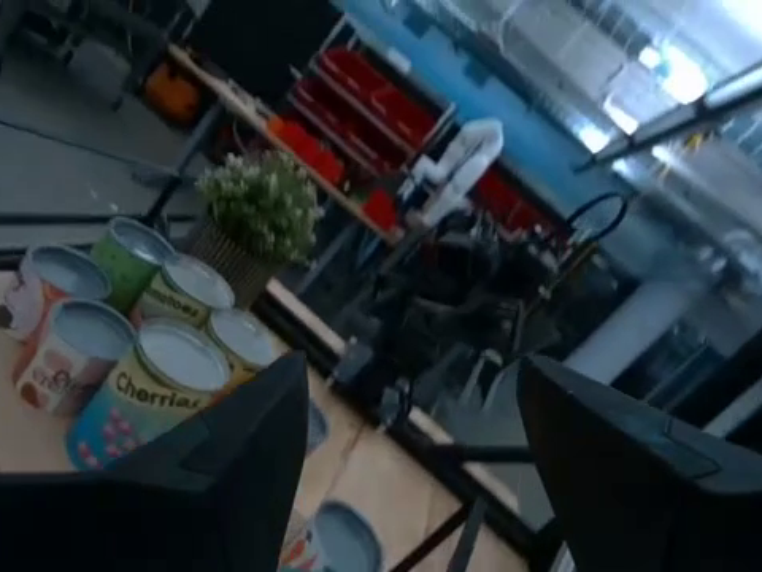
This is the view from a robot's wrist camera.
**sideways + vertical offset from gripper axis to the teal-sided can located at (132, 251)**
Aligning the claw with the teal-sided can located at (132, 251) in the gripper's frame takes 21.7 centimetres left and 6.2 centimetres down.

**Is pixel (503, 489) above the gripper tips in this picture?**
No.

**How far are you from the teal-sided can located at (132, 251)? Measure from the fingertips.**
The gap between the jaw tips and the teal-sided can located at (132, 251) is about 39.7 centimetres.

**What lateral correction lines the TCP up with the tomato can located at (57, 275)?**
Laterally, the tomato can located at (57, 275) lies away from the gripper tips by 25.8 centimetres left.

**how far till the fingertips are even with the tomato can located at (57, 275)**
In the pointing direction, the distance still to close between the jaws and the tomato can located at (57, 275) is 28.2 centimetres.

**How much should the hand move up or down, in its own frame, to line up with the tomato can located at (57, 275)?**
The TCP, moving up or down in the gripper's own frame to center on the tomato can located at (57, 275), needs to go 6.9 centimetres down.

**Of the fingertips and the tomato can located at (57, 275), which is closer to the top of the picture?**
The tomato can located at (57, 275) is nearer the top of the picture than the fingertips.

